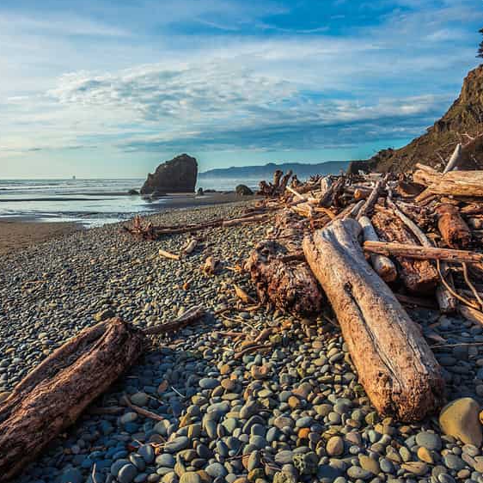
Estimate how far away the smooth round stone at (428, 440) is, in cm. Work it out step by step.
Endpoints: (415, 437), (442, 442)
Physical size ~ 21.1 cm
Size in the image = sqrt((442 - 415)**2 + (442 - 437)**2) = 27 px
Focal length ~ 380 px
Depth = focal length * physical size / size in the image = 380 * 21.1 / 27 = 297.0 cm
